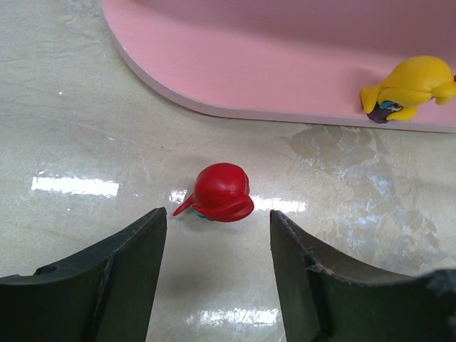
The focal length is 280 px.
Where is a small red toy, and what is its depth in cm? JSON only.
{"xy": [221, 199], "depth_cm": 15.1}
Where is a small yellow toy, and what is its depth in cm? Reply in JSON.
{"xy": [422, 78], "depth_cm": 16.7}
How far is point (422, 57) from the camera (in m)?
0.173
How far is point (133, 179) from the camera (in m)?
0.187
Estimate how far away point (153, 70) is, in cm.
17.6
